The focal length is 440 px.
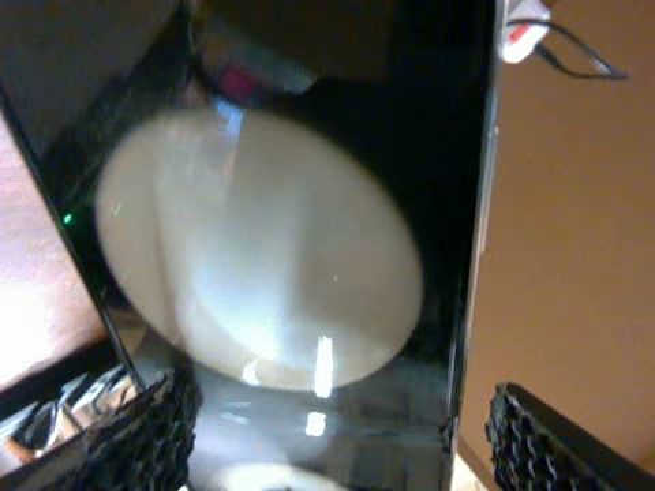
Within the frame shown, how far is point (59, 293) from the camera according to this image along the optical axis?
266 mm

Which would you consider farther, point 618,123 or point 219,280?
point 618,123

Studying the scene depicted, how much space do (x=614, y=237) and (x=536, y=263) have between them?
0.453 ft

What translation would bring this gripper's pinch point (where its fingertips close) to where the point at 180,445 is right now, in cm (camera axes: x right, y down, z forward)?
(-3.5, 0.9, 0.0)

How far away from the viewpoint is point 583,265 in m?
0.790

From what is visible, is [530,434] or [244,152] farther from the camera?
[530,434]

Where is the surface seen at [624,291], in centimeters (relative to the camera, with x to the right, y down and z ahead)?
(54.0, 8.3, 77.3)

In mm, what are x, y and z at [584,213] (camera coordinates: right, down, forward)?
(464, -58, 772)

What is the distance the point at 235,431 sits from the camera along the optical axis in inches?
3.58

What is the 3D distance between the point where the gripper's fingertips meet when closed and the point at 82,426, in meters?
0.425

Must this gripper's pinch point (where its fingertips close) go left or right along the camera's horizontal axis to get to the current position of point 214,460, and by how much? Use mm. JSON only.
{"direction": "left", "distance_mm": 29}

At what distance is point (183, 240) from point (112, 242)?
0.047 ft

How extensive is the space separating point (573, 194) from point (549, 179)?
0.165 feet

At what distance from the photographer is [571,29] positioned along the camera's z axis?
2.390ft

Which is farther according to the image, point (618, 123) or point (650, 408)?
point (650, 408)

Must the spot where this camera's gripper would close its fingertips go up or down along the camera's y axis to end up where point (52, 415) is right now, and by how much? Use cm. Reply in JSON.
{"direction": "down", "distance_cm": 10.8}

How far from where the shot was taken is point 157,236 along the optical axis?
0.070 meters

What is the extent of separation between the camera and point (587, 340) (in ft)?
2.679

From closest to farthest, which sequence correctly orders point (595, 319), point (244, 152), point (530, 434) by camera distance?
point (244, 152) < point (530, 434) < point (595, 319)

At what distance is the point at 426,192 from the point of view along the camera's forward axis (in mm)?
61

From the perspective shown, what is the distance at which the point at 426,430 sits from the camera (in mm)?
83

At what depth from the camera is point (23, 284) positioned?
0.228 metres

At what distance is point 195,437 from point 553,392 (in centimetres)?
93.6

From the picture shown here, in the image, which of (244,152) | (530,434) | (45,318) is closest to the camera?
(244,152)

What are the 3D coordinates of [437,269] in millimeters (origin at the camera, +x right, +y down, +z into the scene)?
(16, 4, 66)

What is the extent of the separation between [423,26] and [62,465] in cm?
7.3
